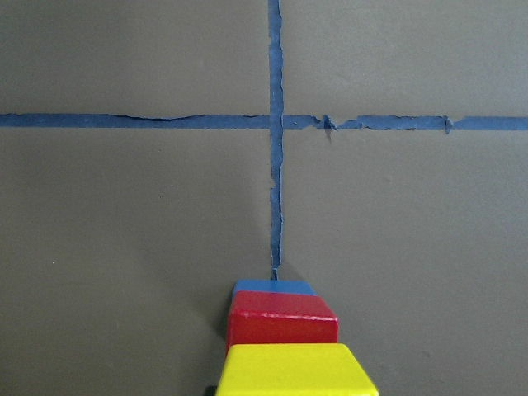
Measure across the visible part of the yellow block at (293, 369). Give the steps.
Real size ≈ 5.3 cm
Edges: (223, 369), (363, 369)
Apparent size = 363 − 223 = 140 px
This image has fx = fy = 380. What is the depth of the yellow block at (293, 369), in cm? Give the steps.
Depth = focal length × real size / apparent size = 380 × 5.3 / 140 = 14.4 cm
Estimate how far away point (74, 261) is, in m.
0.270
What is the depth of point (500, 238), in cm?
28.2
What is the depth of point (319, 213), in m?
0.278
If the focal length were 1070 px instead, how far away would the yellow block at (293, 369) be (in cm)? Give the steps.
Depth = focal length × real size / apparent size = 1070 × 5.3 / 140 = 40.5 cm
